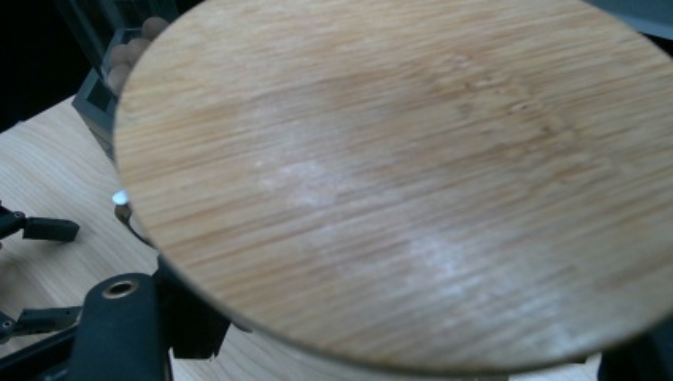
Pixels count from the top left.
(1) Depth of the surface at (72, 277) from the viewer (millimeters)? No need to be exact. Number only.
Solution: 325
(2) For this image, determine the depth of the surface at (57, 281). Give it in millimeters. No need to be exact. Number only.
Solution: 322
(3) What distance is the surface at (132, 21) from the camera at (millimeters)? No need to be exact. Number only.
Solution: 215
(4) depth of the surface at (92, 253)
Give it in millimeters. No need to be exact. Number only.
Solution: 340
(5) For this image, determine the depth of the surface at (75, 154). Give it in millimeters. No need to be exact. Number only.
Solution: 425
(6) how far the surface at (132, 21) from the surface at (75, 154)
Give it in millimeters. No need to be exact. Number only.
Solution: 293
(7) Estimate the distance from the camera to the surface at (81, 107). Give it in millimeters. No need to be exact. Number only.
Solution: 245
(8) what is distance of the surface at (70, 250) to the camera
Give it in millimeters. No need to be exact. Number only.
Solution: 342
